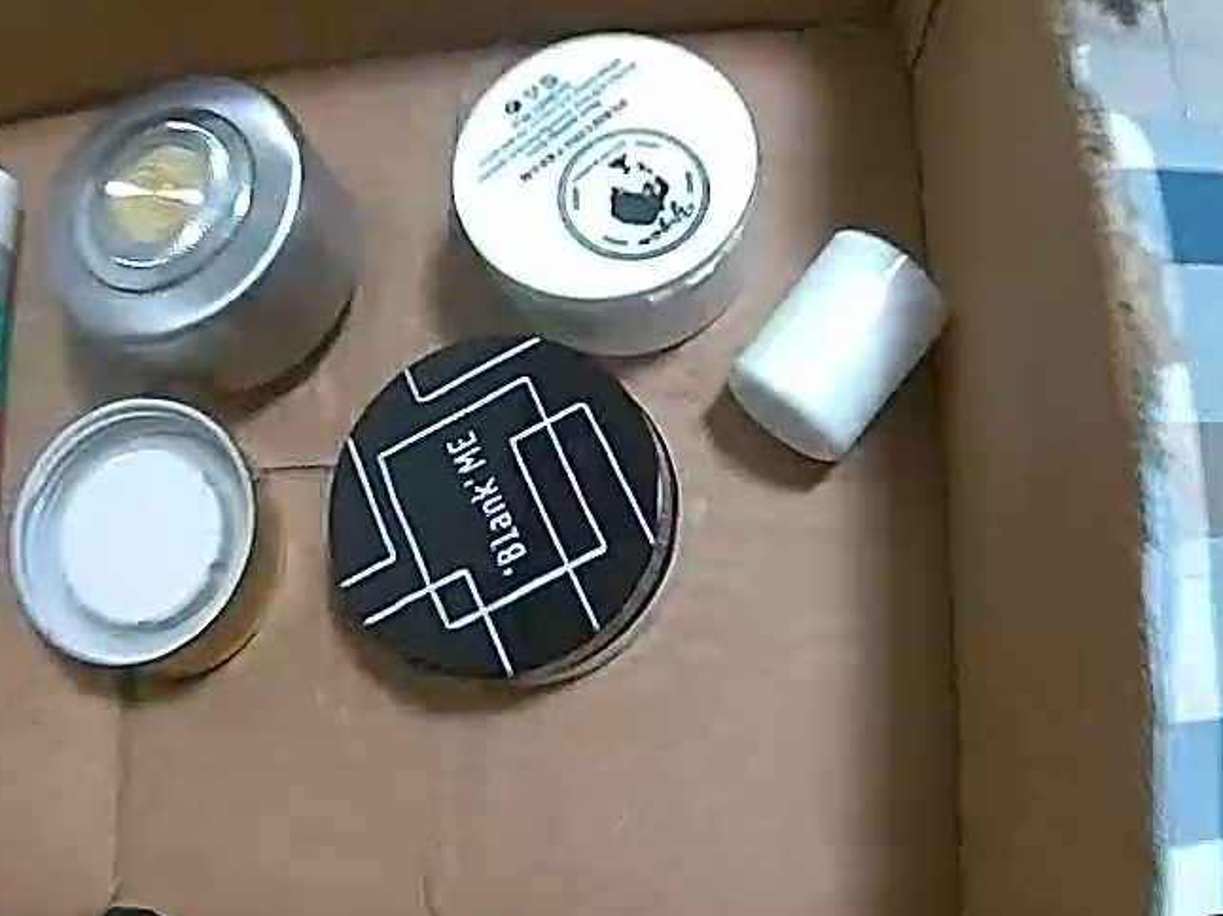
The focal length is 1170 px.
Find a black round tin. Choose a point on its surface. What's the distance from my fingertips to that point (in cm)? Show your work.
Where the fingertips would meet: pixel (686, 906), depth ≈ 12.9 cm
Black round tin: pixel (506, 506), depth ≈ 23.8 cm
Ahead = object depth - fingertip depth = 23.8 - 12.9 = 10.9 cm
Right of the fingertips ≈ -3.6 cm
Down from the fingertips ≈ -5.3 cm
Straight-line distance = √(ahead² + right² + down²) = √(10.9² + (-3.6)² + (-5.3)²) = 12.6 cm
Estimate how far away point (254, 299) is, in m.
0.238
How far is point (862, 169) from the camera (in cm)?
27.6
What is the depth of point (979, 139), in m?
0.219
